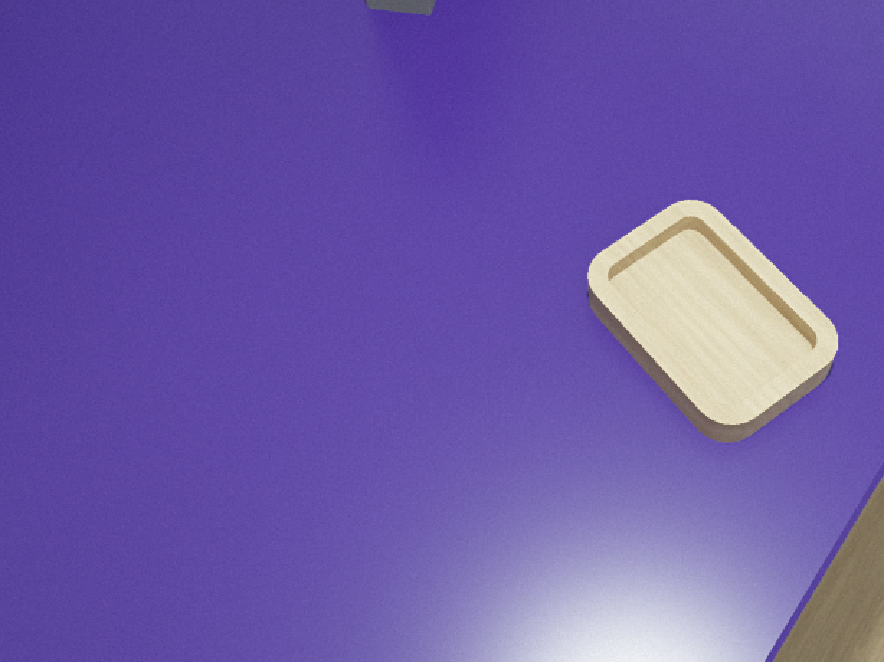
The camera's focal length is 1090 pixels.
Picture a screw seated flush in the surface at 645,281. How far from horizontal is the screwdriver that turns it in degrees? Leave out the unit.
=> 90
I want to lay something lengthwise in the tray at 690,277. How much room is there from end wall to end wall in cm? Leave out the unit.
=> 6.6
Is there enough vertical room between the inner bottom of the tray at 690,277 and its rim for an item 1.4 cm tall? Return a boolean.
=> false
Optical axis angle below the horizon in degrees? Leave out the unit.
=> 61
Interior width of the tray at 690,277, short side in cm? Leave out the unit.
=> 4.1
